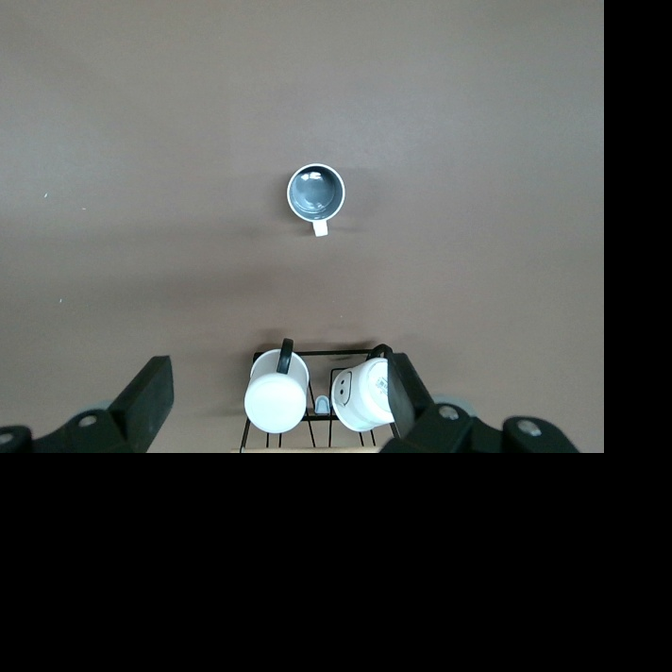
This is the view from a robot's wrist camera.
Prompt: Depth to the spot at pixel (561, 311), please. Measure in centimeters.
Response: approximately 64.8 cm

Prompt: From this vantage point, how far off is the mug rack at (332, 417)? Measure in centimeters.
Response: approximately 57.4 cm

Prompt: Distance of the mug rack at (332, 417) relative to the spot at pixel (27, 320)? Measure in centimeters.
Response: approximately 56.2 cm

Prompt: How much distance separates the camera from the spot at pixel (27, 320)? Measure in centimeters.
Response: approximately 64.8 cm

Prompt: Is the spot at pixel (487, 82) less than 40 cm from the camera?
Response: no

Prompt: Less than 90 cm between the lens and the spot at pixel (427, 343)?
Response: yes

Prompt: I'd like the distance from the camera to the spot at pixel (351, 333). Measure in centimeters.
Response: approximately 65.4 cm

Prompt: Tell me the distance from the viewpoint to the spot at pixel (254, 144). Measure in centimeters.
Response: approximately 60.3 cm

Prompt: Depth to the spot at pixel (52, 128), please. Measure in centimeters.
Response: approximately 59.6 cm

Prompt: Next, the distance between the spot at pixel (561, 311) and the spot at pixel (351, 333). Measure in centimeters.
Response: approximately 37.7 cm

